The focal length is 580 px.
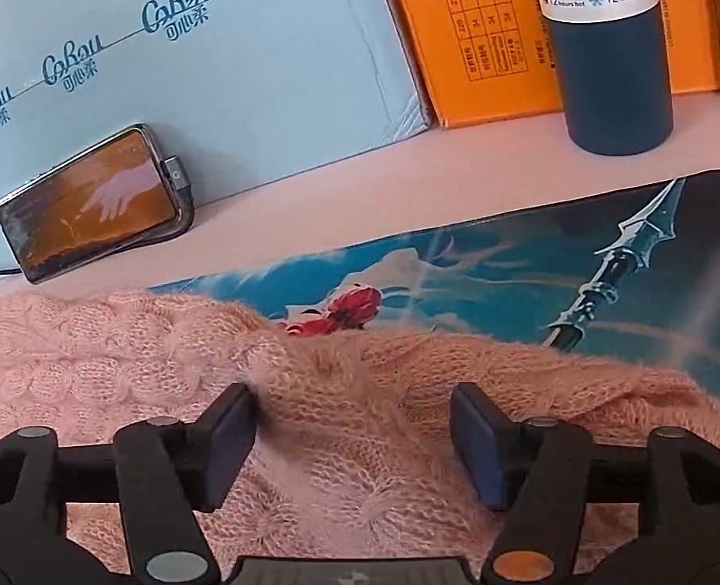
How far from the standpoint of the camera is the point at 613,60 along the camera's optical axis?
26.5 cm

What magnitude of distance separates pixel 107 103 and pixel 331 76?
0.519 ft

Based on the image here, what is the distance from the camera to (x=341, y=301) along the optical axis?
28.3 centimetres

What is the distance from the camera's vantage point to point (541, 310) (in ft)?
0.768

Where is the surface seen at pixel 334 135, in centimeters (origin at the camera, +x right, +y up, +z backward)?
(-1.7, 10.7, -39.3)

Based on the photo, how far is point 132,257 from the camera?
1.331ft

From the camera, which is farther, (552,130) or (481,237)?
(552,130)

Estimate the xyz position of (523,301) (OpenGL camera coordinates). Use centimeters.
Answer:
(6.8, -0.4, -24.1)

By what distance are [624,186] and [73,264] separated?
391 mm

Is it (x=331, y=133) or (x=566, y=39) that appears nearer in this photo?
(x=566, y=39)

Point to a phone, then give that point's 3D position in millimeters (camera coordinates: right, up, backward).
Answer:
(96,202), at (-194, 64, -400)

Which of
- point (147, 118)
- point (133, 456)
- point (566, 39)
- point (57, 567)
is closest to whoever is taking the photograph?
point (57, 567)

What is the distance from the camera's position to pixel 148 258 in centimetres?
39.4

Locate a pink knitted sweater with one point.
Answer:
(69,376)

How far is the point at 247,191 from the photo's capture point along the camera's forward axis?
419mm

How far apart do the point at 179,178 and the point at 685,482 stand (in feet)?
1.231

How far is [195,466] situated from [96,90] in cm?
35.4

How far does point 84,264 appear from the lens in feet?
1.388

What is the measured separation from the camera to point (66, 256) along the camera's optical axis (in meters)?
0.422
